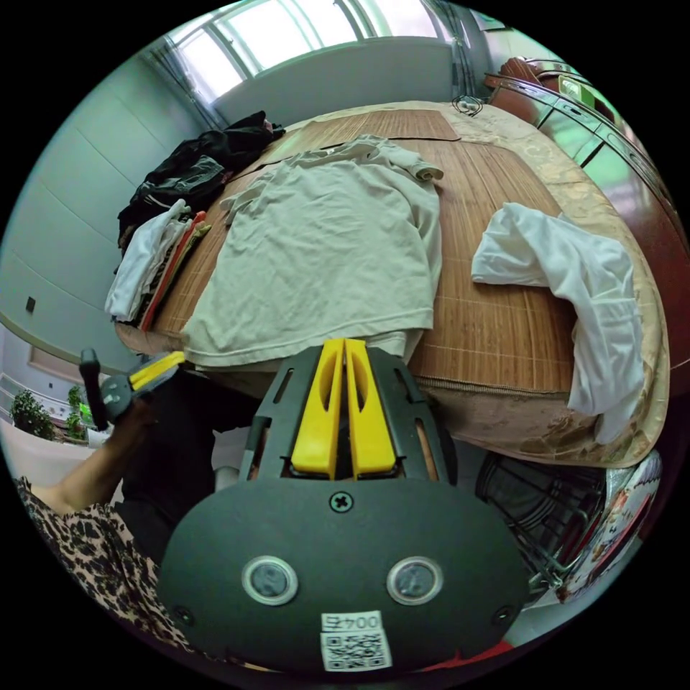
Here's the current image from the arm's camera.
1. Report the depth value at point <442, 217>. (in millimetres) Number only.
272
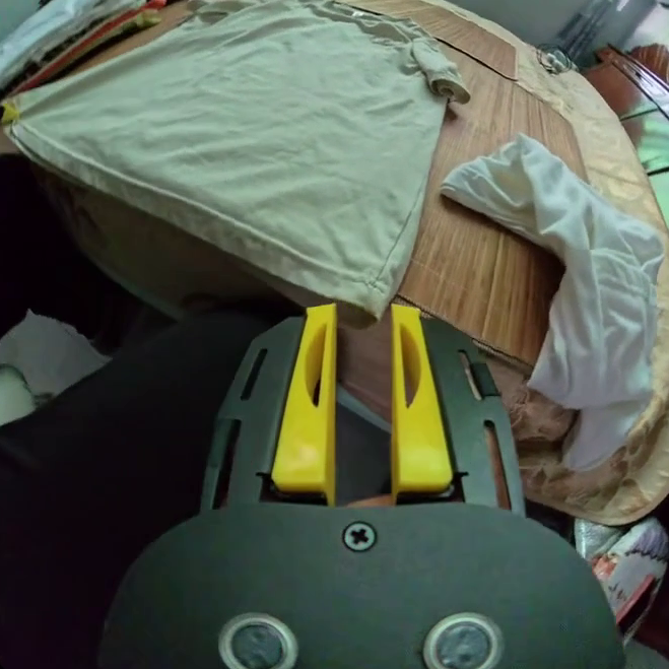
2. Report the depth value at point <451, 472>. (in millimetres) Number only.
59
